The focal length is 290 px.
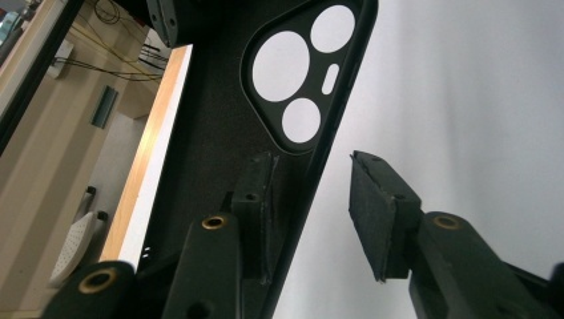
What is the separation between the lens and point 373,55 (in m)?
0.275

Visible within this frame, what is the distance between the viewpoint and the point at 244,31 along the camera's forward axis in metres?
0.126

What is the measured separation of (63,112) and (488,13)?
1519 millimetres

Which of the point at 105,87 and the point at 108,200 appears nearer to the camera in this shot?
the point at 105,87

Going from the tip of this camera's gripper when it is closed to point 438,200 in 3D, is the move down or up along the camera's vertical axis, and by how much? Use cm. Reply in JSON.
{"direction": "down", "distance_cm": 2.1}

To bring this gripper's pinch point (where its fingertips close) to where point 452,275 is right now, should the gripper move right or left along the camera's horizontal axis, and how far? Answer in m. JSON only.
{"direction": "right", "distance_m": 0.022}

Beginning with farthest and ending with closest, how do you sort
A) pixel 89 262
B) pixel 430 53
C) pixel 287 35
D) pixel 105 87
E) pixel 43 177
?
pixel 89 262, pixel 105 87, pixel 43 177, pixel 430 53, pixel 287 35

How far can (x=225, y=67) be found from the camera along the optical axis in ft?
0.425

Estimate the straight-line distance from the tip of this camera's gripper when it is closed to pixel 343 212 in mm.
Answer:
130

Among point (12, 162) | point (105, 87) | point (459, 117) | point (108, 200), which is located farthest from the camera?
point (108, 200)

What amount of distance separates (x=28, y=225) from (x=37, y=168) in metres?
0.226

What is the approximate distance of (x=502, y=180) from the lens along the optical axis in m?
0.179

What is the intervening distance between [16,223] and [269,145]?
4.672ft

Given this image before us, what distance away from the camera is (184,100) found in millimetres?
140

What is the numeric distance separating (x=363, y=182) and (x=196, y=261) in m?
0.058

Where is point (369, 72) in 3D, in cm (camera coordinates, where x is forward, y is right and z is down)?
(27.0, 8.1, -8.1)

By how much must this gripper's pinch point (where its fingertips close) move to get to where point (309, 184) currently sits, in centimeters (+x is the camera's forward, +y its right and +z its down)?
(-1.0, 0.0, 0.2)

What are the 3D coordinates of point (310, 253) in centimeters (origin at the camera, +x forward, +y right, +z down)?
(23.5, 2.3, 7.7)

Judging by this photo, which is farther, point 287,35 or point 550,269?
point 550,269

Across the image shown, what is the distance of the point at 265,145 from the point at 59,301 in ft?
0.269

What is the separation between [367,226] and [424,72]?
0.641 ft

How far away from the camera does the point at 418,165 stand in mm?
212

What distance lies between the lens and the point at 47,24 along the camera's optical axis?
121.2 centimetres

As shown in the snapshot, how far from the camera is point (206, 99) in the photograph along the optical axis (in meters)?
0.135

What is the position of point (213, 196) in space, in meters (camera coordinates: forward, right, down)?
(0.131, -0.032, 0.017)

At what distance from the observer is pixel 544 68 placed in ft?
0.614

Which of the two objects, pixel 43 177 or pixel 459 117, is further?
pixel 43 177
